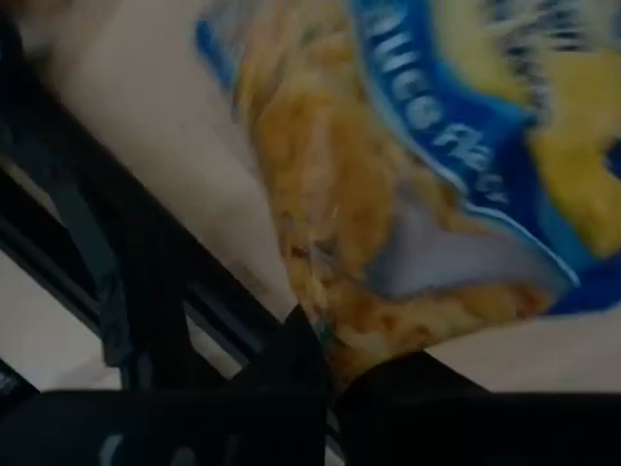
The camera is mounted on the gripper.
the point at (589, 346) camera range (m):
0.184
estimated depth of the point at (1, 106) (m):
0.160
the point at (522, 55) z-depth (m):
0.102
range the point at (80, 183) to the point at (21, 168) (m):
0.031
the point at (80, 183) observed depth (m):
0.162
the point at (21, 168) camera distance (m):
0.169
